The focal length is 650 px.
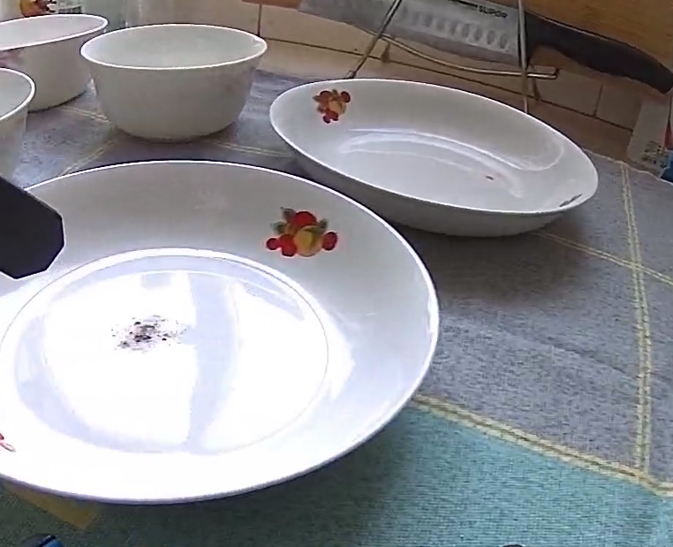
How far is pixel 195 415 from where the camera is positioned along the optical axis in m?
0.20

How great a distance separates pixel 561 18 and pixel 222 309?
387 mm

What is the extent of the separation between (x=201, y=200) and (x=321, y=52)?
37.1cm

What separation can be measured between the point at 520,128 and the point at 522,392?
0.22 metres

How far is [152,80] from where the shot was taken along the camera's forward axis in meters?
0.33

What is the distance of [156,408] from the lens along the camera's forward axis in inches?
7.75

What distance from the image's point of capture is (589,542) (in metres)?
0.18

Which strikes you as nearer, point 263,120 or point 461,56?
point 263,120

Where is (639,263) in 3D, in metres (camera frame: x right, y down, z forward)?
(0.167, -0.011, 0.336)

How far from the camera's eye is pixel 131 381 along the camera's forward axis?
0.673 ft

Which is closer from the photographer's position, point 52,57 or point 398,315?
point 398,315

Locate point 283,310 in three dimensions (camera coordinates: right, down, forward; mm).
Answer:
(-20, 14, 245)

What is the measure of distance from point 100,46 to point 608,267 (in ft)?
1.06

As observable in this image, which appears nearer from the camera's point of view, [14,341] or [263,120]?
[14,341]

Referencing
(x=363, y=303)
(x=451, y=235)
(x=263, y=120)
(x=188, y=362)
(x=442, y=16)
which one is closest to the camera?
(x=188, y=362)

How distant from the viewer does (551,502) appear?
19.4 cm

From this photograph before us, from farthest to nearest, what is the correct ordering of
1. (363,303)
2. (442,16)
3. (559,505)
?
(442,16) → (363,303) → (559,505)

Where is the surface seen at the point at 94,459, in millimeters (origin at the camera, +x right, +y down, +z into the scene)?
(-69, 52, 173)

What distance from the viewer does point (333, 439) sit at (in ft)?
0.57

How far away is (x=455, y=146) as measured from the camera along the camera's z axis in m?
0.41

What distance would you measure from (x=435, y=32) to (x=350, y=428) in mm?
402

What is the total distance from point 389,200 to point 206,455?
5.80 inches

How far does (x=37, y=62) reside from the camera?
372 mm
